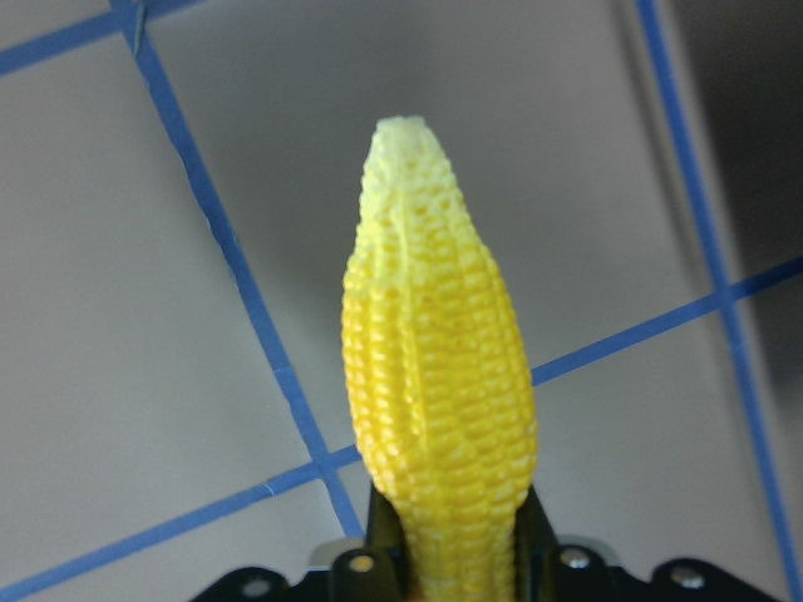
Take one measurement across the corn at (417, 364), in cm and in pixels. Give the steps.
True size ≈ 4.3 cm
Opposite edges: (346, 377), (523, 346)
Size in the image = √((523 − 346)² + (377 − 346)²) = 180 px
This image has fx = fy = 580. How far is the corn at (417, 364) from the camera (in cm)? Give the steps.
Depth = focal length × true size / size in the image = 580 × 4.3 / 180 = 13.9 cm
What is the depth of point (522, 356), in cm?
14.1
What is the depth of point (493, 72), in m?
0.281
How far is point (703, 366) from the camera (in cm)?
33.0
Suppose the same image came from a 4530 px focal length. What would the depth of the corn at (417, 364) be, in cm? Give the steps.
Depth = focal length × true size / size in the image = 4530 × 4.3 / 180 = 108.2 cm
